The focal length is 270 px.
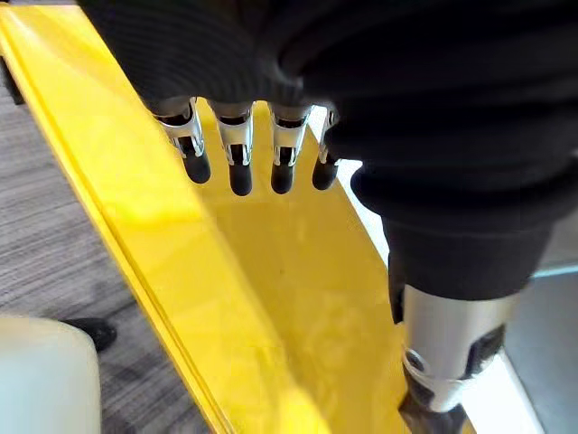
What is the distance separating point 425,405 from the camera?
0.445ft

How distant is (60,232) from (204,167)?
567mm

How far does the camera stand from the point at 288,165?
0.564 feet

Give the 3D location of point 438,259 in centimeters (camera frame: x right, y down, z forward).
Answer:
(3.4, 0.8, 6.5)

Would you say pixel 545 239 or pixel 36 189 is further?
pixel 36 189

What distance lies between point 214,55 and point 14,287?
657mm

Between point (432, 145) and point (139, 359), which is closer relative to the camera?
point (432, 145)

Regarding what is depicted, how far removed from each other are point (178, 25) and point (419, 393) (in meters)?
0.164

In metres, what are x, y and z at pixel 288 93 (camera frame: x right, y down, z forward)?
(-0.002, -0.035, 0.072)

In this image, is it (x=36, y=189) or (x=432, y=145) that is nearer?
(x=432, y=145)

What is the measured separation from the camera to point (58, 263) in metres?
0.524

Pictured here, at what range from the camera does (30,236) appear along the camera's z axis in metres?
0.516

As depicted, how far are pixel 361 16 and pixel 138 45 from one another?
52mm

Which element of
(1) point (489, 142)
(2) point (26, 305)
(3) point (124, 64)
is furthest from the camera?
(2) point (26, 305)

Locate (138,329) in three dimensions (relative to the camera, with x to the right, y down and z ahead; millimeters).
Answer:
(-319, 210, 555)

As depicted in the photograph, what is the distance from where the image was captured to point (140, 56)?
0.221 ft

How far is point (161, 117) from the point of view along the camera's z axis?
4.24 inches

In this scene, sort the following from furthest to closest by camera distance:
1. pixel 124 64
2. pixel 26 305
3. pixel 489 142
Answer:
pixel 26 305
pixel 124 64
pixel 489 142

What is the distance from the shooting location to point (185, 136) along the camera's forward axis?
12.7cm

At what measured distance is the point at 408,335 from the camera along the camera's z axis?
9.8 centimetres

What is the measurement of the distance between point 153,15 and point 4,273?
2.175ft

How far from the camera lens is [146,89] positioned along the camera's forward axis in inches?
3.10

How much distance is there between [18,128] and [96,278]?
0.354 meters
